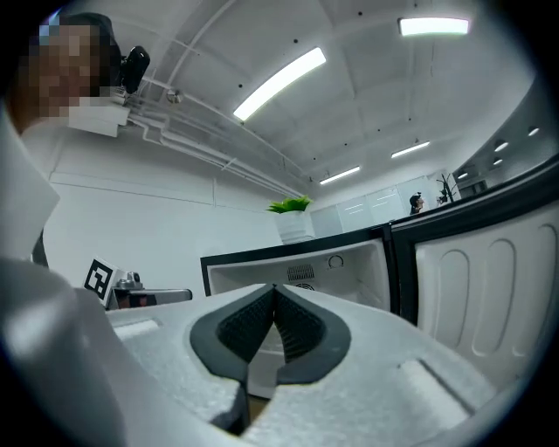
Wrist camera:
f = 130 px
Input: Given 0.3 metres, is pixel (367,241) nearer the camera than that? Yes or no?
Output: Yes
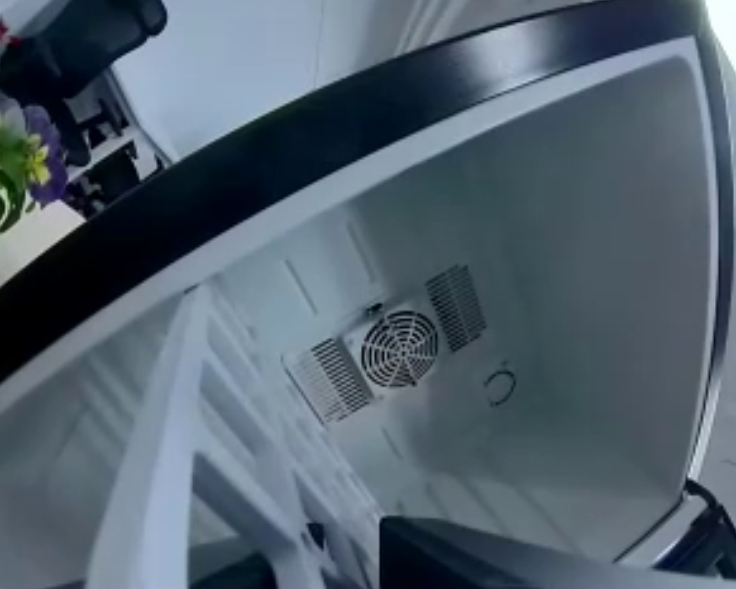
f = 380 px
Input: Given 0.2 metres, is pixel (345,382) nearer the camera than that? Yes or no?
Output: No
